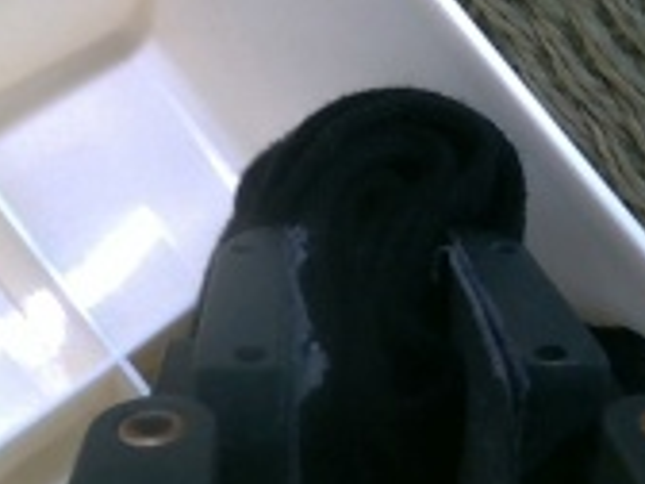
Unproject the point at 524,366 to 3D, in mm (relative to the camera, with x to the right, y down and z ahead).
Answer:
(18, 11, 75)

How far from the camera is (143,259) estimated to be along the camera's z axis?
0.165 meters

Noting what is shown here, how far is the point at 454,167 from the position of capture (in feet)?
0.312

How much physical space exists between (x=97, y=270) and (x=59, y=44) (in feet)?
0.153

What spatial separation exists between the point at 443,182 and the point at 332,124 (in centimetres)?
1.4

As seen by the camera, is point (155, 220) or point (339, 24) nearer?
point (339, 24)

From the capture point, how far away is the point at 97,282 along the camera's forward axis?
0.528 feet

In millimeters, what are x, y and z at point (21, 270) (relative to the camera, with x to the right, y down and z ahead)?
(-49, 5, 133)

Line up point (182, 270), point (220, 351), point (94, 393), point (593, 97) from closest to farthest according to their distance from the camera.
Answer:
point (220, 351), point (94, 393), point (182, 270), point (593, 97)

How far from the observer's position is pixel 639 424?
0.235 ft

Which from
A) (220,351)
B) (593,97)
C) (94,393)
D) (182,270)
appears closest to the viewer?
(220,351)

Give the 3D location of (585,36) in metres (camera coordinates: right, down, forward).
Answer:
(0.057, -0.044, 0.182)

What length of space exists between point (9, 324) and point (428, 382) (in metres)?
0.094

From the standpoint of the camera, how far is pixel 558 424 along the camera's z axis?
0.075 m

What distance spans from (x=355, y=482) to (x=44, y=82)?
11.6cm

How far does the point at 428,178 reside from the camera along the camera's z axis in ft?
0.310

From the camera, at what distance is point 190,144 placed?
0.175 metres

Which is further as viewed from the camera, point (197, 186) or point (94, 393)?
point (197, 186)

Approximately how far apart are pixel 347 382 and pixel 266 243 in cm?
1.8

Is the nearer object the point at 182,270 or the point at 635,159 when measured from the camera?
the point at 182,270

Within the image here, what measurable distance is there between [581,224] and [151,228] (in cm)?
8.7

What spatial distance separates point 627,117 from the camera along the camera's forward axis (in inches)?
7.30

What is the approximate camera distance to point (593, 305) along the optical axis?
4.67 inches
